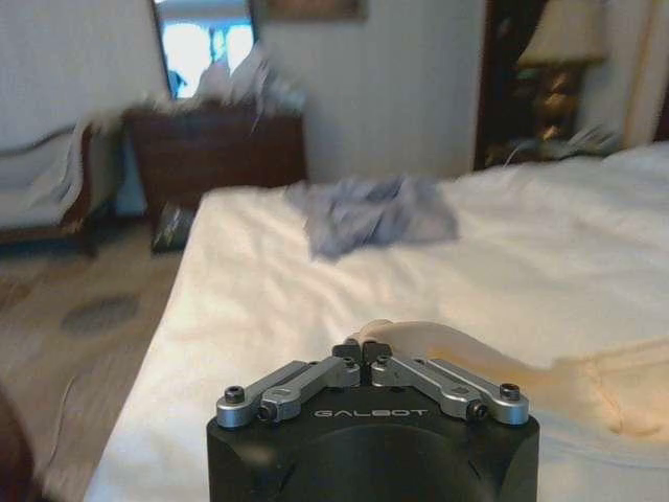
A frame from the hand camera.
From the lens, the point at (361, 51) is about 321 centimetres away.
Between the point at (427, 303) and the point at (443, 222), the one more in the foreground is the point at (427, 303).
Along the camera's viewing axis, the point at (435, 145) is 362 centimetres out.
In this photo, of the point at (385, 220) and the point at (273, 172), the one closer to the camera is the point at (385, 220).
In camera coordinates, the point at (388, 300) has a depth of 76 centimetres.
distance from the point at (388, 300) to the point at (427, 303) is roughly 7 centimetres
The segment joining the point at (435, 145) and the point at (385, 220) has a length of 285 centimetres.
